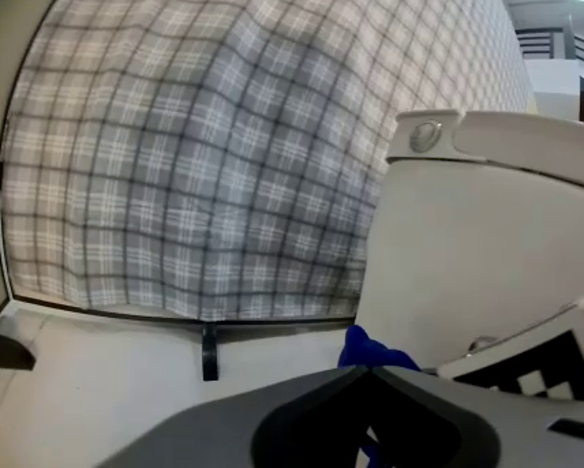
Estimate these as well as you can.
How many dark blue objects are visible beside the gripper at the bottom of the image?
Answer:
One
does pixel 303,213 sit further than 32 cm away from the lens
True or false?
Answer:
true
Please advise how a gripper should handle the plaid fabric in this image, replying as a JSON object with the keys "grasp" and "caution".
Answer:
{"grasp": "Pinch a loose fold or the edge of the fabric gently between the fingers.", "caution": "Lift slowly and avoid snagging the fabric on the dark frame beneath it."}
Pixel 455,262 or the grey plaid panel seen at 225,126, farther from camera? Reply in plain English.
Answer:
Of the pair pixel 455,262 and the grey plaid panel seen at 225,126, the one farther out is the grey plaid panel seen at 225,126.
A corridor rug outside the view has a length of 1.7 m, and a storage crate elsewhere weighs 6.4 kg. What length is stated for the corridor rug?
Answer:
1.7 m
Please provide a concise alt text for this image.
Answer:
A wrist-camera view shows a plaid-covered surface beside a white object, with a dark gripper in the foreground.
